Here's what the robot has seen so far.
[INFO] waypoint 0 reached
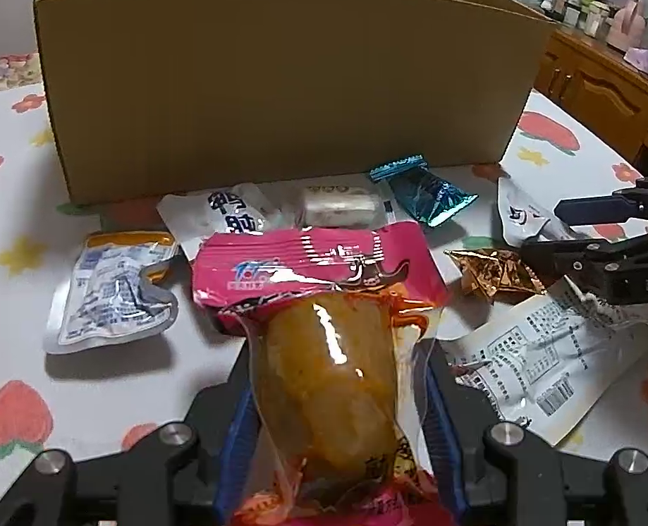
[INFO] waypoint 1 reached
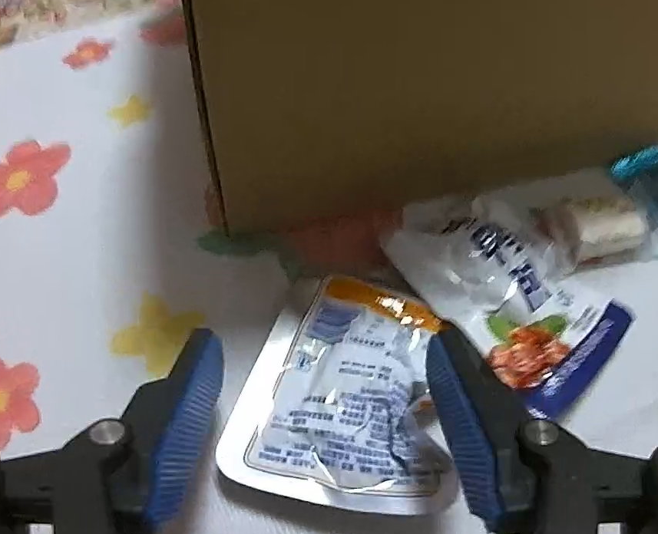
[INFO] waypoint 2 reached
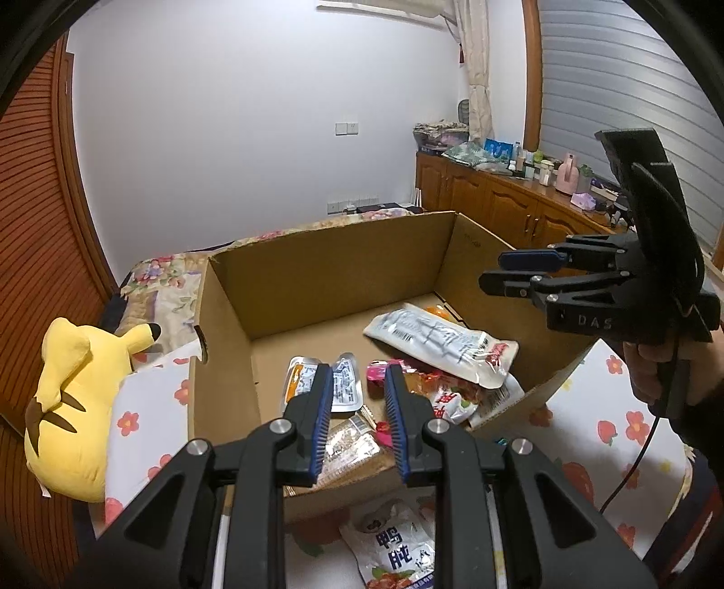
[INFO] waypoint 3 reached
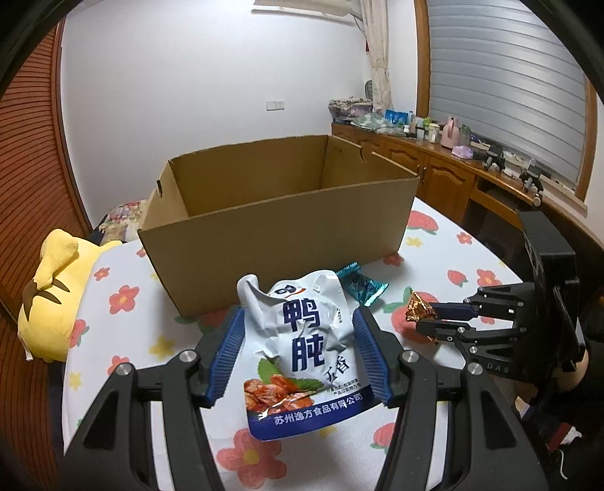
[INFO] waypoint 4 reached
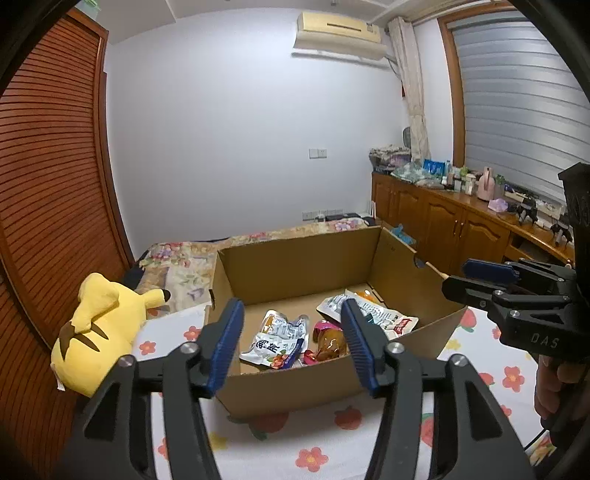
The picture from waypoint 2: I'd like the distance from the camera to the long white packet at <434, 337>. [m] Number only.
0.290
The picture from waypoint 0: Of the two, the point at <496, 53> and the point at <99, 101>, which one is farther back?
point at <496, 53>
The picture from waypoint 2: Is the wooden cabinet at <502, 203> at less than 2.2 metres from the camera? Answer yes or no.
Yes.
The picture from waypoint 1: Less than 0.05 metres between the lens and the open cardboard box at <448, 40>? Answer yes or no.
No.
